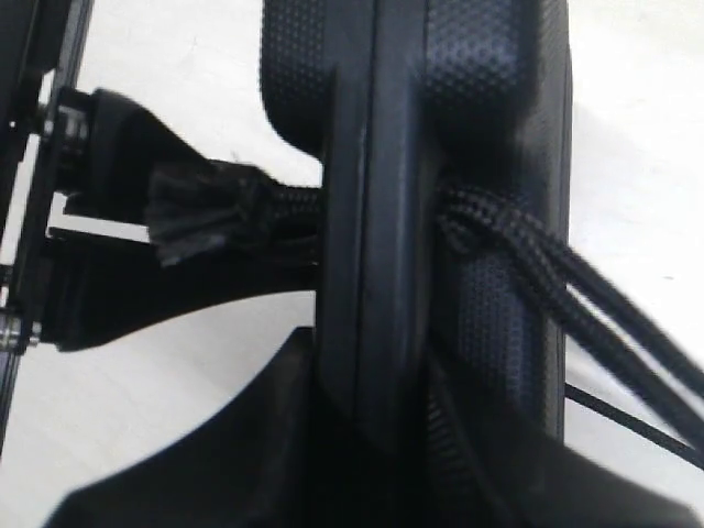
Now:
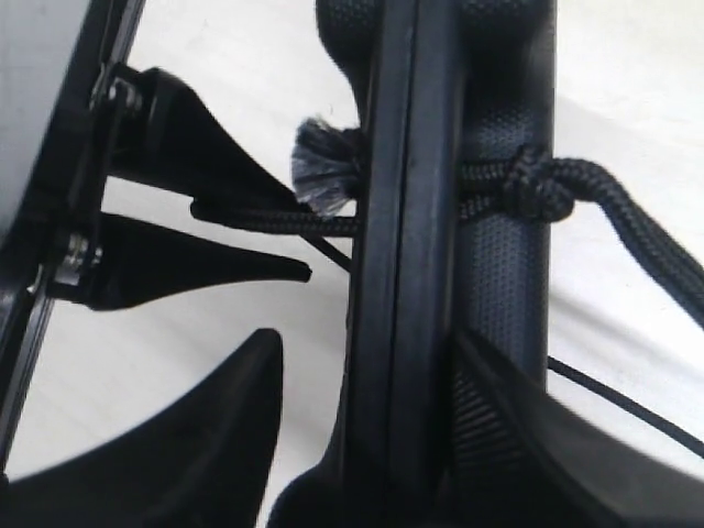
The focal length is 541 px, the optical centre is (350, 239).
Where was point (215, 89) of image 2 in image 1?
[207, 110]
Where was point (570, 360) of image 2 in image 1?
[594, 387]
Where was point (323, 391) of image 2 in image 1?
hidden
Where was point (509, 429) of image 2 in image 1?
on the gripper
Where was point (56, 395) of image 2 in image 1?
[59, 434]
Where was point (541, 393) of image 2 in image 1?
on the gripper
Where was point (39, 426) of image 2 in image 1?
[43, 466]
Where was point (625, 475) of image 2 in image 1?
on the gripper
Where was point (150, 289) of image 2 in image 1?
moved
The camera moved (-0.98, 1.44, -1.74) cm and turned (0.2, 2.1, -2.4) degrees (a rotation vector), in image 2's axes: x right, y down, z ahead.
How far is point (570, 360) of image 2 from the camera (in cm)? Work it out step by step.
Match in image 1: (594, 387)
Lens distortion: small
Without the rotation = (594, 387) rotated by (-0.2, -2.1, 2.4) degrees = (564, 396)
Parallax in y = 396 - 360 = 36 px
Pixels from centre = 396 - 239 = 157 px
Depth = (focal length * move down - pixels from centre * move ahead) / parallax = (541 * 1.44 - 157 * (-1.74)) / 36 = (779.04 - (-273.18)) / 36 = 1052.22 / 36 = 29.2 cm
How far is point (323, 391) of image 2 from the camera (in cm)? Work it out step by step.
Match in image 1: hidden, so can't triangulate
Depth ≈ 31.1 cm
